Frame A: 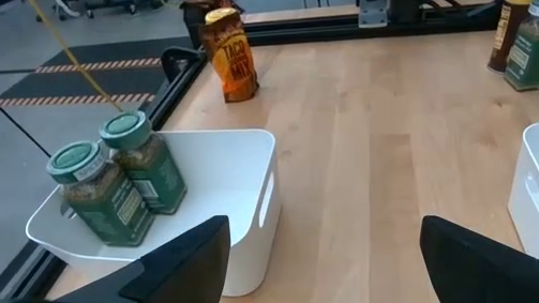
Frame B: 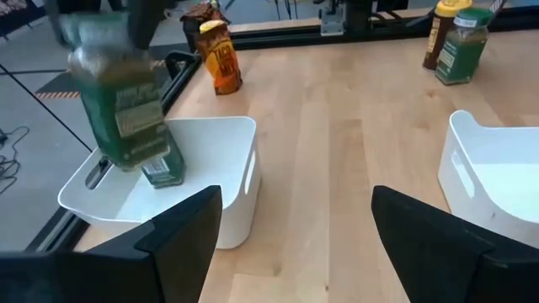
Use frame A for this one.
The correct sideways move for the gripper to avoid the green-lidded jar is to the right.
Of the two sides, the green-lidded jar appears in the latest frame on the right.
